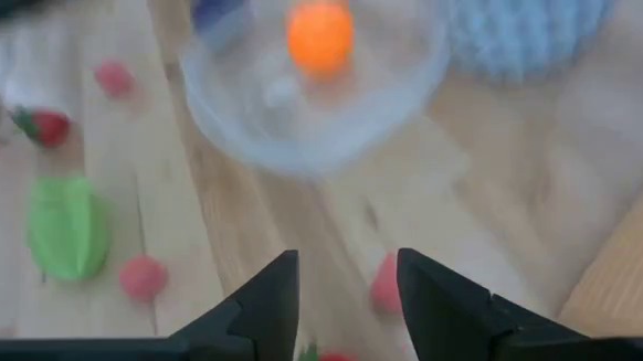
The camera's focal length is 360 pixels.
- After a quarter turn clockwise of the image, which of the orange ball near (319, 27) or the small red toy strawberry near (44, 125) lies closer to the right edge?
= the orange ball
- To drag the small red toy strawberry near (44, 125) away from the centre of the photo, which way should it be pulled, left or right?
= left
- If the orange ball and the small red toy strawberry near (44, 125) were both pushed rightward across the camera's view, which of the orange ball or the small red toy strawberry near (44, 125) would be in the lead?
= the orange ball
